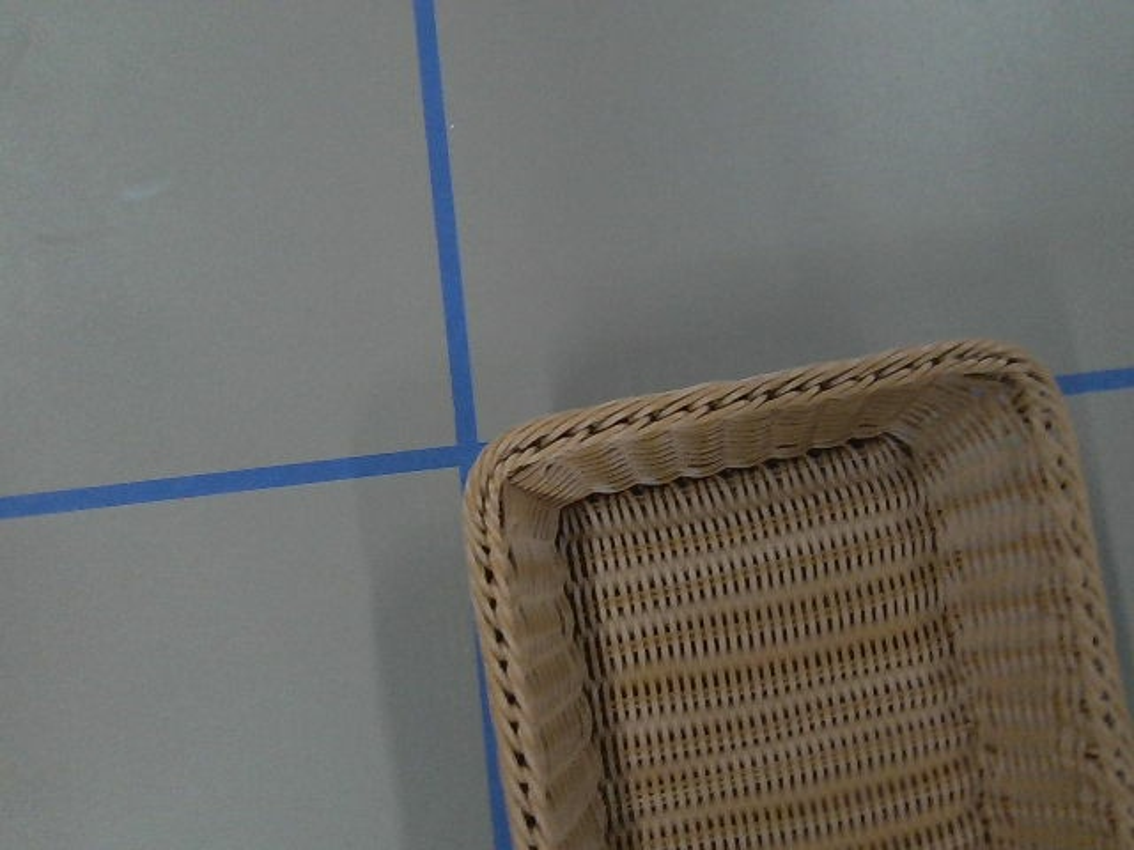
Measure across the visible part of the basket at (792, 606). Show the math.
True span ~ 24.8 cm
Edge pixels: (488, 681), (1101, 585)
Span in the image = sqrt((1101 - 488)**2 + (681 - 585)**2) = 620 px
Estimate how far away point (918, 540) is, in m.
0.383
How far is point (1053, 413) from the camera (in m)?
0.340
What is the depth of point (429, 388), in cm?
39.4
